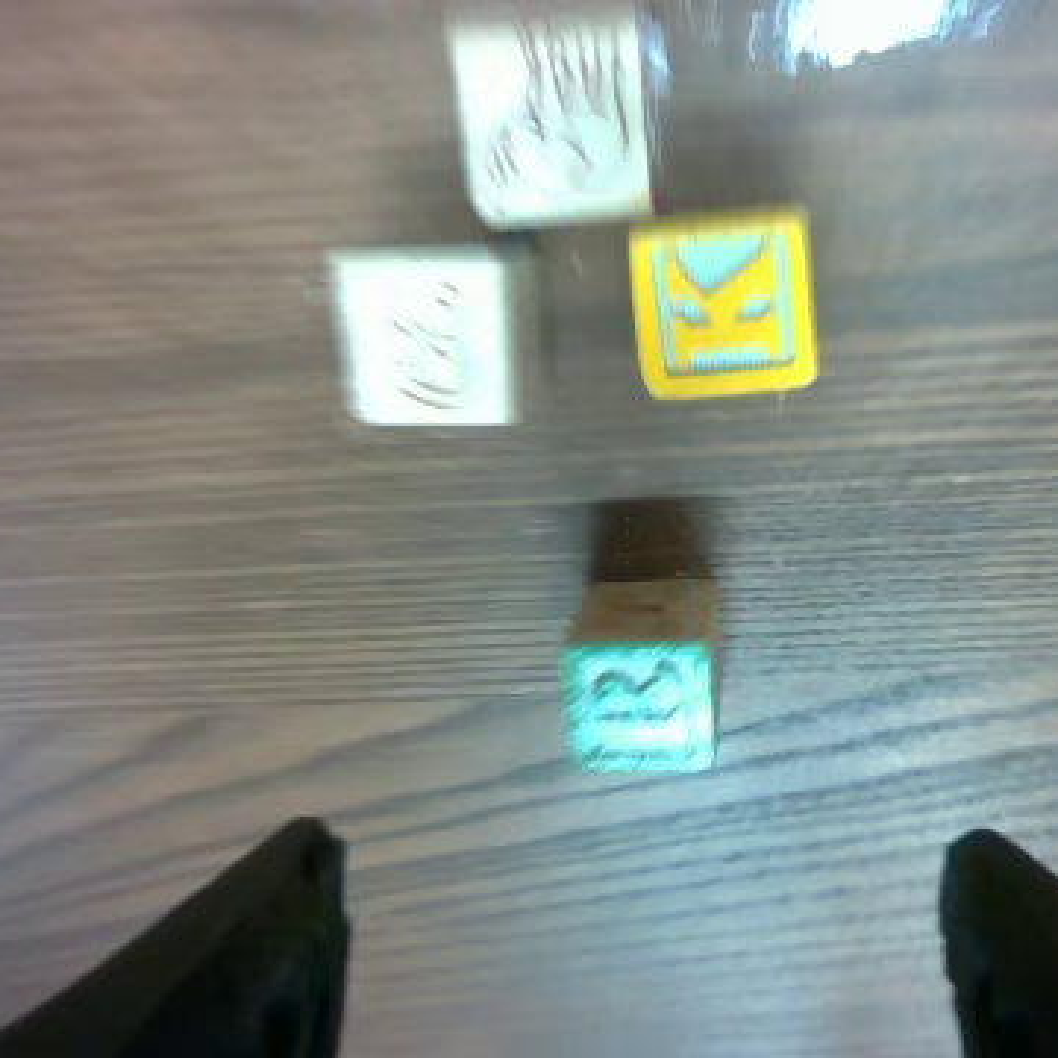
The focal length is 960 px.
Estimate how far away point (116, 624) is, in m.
0.233
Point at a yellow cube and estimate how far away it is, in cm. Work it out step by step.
Position in the image: (718, 265)
Opposite edges: (716, 214), (731, 396)
Apparent span = √((731 - 716)² + (396 - 214)²) = 183 px
Actual span ≈ 3.1 cm
Depth = focal length · actual span / apparent span = 960 · 3.1 / 183 = 16.3 cm
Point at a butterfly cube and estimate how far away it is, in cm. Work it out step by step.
Position in the image: (639, 650)
Opposite edges: (642, 583), (642, 771)
Apparent span = 771 - 583 = 188 px
Actual span ≈ 4.0 cm
Depth = focal length · actual span / apparent span = 960 · 4.0 / 188 = 20.4 cm
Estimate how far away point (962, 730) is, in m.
0.224
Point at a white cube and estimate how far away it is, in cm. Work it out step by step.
Position in the image: (430, 298)
Opposite edges: (342, 336), (527, 336)
Apparent span = 527 - 342 = 185 px
Actual span ≈ 3.3 cm
Depth = focal length · actual span / apparent span = 960 · 3.3 / 185 = 17.1 cm
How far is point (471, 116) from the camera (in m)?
0.157
